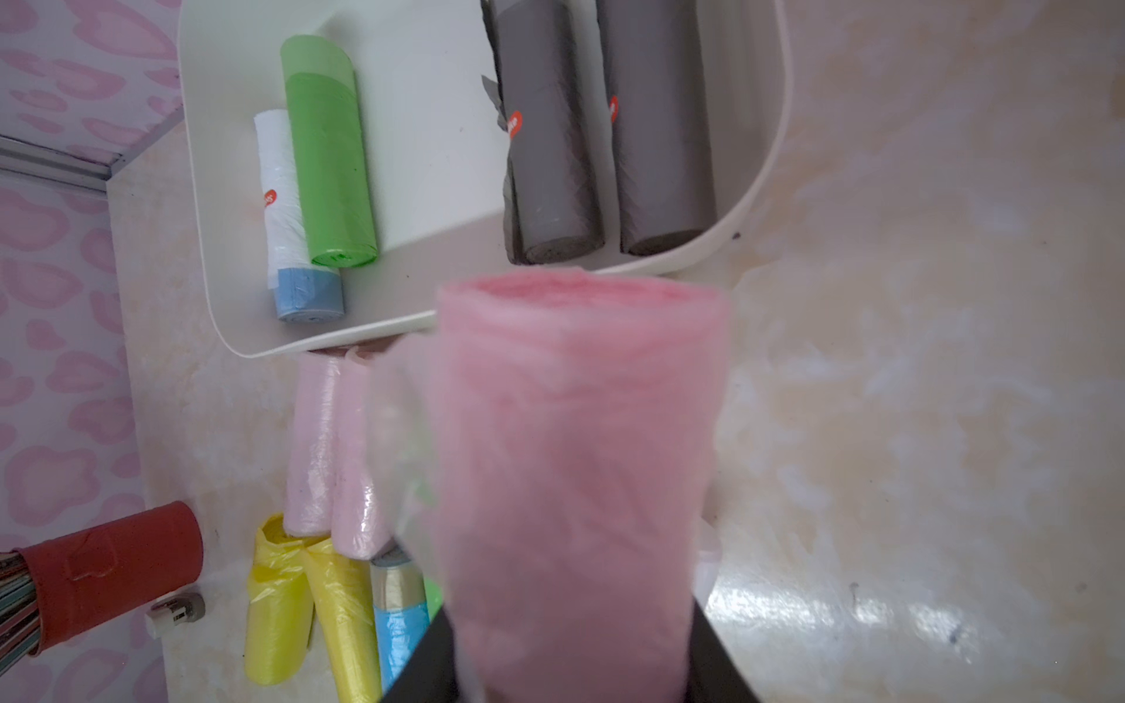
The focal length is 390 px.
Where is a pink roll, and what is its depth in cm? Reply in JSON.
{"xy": [310, 481], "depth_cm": 29.0}
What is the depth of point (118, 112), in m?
0.46
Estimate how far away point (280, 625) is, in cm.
32.3
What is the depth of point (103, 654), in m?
0.52
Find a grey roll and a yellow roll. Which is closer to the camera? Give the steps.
Grey roll: pixel (650, 30), depth ≈ 17.7 cm
Yellow roll: pixel (279, 618), depth ≈ 32.2 cm
Compare the depths: 17.7 < 32.2
Closer: grey roll
